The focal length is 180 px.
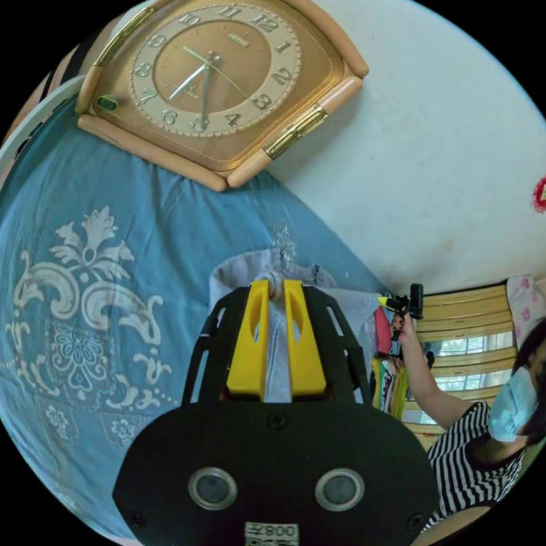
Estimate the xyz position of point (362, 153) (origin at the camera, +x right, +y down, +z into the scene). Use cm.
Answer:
(25.4, -35.2, 40.6)

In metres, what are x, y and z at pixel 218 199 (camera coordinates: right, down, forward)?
(-0.124, -0.168, 0.375)

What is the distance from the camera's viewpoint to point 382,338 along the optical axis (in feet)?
3.433

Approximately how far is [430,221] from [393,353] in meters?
0.916

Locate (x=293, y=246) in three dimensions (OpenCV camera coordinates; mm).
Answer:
(62, -82, 532)

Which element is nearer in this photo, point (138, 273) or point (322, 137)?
point (138, 273)

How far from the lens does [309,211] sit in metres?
0.654

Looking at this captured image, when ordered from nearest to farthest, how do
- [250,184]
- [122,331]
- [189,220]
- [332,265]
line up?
[122,331]
[189,220]
[250,184]
[332,265]

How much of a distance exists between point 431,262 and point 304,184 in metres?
1.068

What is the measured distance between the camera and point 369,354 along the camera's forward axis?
959mm

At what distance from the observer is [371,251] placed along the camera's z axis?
0.933 meters

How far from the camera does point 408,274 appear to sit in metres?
1.164

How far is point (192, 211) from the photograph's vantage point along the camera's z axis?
32.6 centimetres

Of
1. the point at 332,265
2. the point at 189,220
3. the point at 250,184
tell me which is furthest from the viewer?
the point at 332,265

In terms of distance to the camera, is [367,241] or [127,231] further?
[367,241]

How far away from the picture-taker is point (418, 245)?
776 millimetres

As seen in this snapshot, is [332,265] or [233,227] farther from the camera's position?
[332,265]

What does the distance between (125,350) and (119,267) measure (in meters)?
0.130

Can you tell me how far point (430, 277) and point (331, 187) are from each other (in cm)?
135.6

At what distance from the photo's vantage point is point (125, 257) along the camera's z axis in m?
0.224

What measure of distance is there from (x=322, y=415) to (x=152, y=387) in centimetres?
30.6

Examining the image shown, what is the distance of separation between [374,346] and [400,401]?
45.0 centimetres

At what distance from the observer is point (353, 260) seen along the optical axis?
918 millimetres
